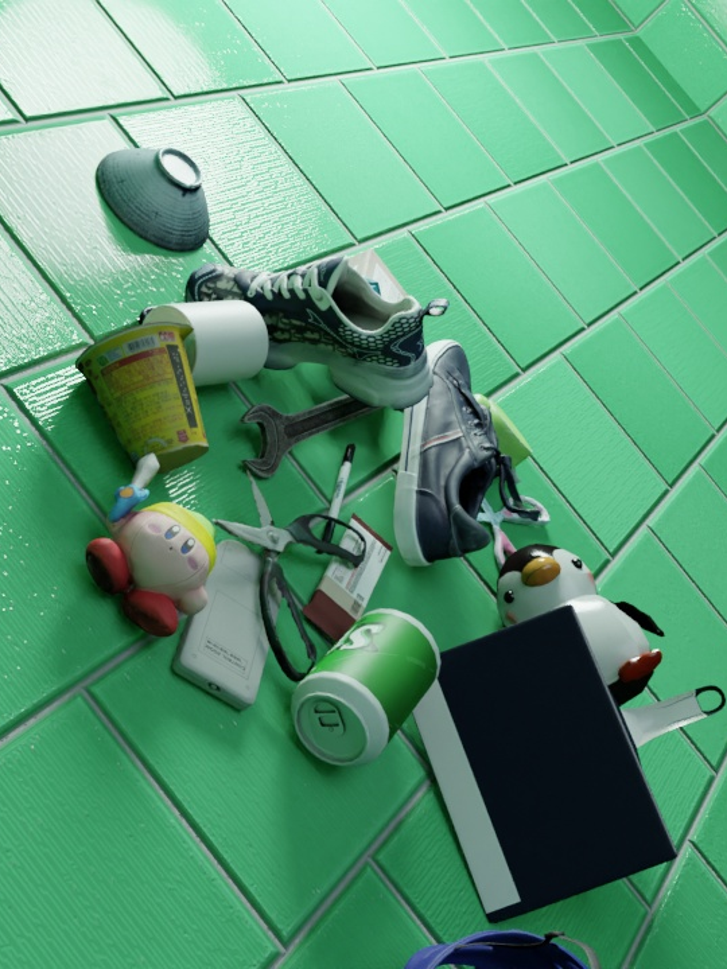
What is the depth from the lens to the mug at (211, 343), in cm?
118.4
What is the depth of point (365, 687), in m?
1.01
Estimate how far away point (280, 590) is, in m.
1.09
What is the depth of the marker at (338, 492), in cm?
123.9
